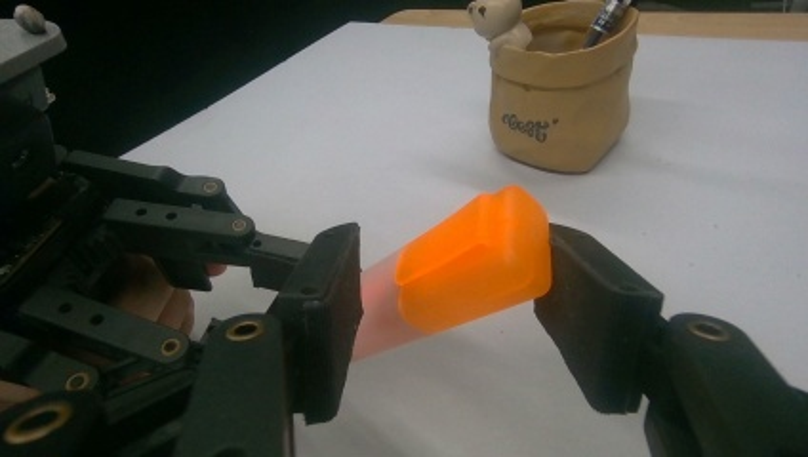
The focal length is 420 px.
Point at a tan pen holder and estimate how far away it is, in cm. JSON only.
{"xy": [559, 82], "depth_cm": 21.3}
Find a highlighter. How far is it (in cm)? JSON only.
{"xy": [469, 269], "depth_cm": 8.5}
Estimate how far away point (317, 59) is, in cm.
53.2
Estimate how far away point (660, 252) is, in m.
0.20
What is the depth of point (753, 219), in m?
0.20
